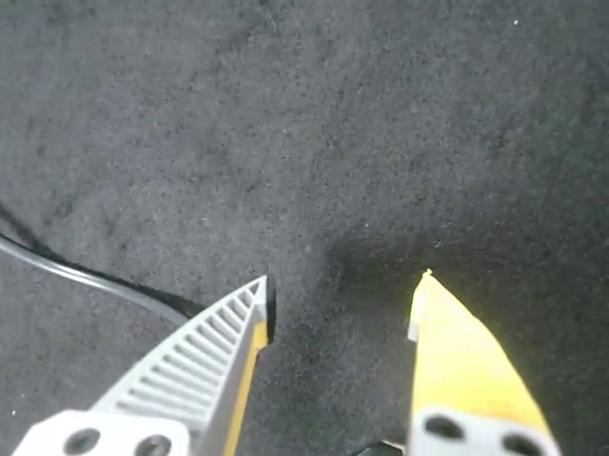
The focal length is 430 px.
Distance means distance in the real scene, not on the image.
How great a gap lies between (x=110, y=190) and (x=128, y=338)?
0.189 ft

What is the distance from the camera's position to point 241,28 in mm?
145

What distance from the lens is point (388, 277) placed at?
0.149 metres

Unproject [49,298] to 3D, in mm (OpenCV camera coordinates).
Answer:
(-97, 30, 172)

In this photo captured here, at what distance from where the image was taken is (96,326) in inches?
6.69

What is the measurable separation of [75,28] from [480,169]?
0.148 metres

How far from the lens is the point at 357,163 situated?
145mm

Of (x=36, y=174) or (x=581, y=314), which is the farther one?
(x=36, y=174)

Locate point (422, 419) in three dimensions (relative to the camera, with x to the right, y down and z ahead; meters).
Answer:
(0.022, 0.034, 0.075)

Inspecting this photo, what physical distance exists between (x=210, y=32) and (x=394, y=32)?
61 mm

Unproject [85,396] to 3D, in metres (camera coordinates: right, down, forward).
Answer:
(-0.084, 0.070, 0.175)

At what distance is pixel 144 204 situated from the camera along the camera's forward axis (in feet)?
0.524

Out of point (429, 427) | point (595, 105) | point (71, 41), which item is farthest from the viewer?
point (71, 41)

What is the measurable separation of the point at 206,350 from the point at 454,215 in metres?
0.091

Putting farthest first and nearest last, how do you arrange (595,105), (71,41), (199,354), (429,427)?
(71,41)
(595,105)
(199,354)
(429,427)

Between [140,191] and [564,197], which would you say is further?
[140,191]

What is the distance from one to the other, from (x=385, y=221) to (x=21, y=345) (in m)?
0.154

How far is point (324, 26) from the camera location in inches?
5.54

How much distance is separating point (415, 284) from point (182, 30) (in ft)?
0.386

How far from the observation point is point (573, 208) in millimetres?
137

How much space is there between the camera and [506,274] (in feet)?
0.467

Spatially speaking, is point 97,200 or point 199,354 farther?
point 97,200

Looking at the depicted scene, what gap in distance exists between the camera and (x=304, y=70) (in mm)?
144
